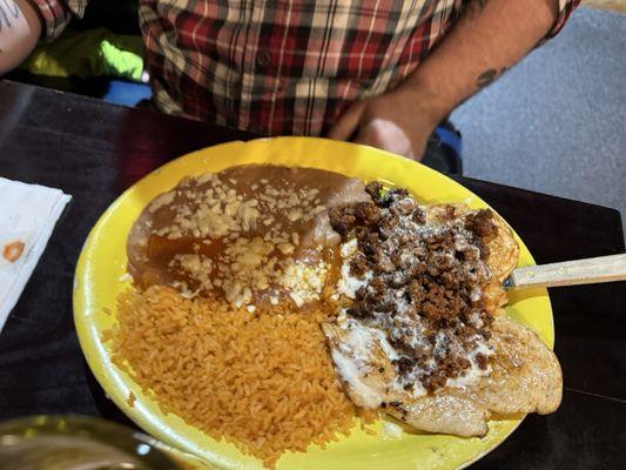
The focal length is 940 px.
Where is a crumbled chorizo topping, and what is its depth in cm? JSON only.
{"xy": [419, 283], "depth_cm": 60.2}
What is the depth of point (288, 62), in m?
0.66
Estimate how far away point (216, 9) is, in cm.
64.6
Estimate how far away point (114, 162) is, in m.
0.66
